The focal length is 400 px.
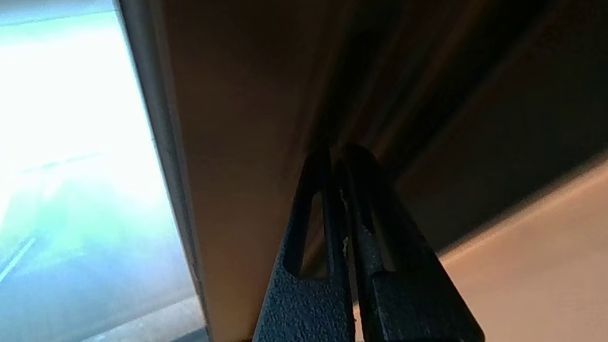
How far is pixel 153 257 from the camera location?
1.161 meters

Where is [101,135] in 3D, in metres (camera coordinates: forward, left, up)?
(1.282, 0.659, 0.116)

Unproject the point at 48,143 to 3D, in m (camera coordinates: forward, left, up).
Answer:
(1.231, 0.800, 0.085)

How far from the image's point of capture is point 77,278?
1091 millimetres

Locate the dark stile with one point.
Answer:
(257,98)

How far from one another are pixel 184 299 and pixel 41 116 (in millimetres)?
750

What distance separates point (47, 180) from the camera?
3.885 feet

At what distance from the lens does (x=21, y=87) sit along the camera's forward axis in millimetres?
1289

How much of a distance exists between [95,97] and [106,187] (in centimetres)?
33.7

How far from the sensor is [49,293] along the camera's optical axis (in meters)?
1.061

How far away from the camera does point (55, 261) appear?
3.603ft

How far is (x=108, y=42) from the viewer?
143.4 centimetres

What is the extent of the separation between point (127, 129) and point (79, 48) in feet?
1.223

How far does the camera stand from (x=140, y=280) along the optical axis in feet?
3.700

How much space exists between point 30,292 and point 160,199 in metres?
0.408
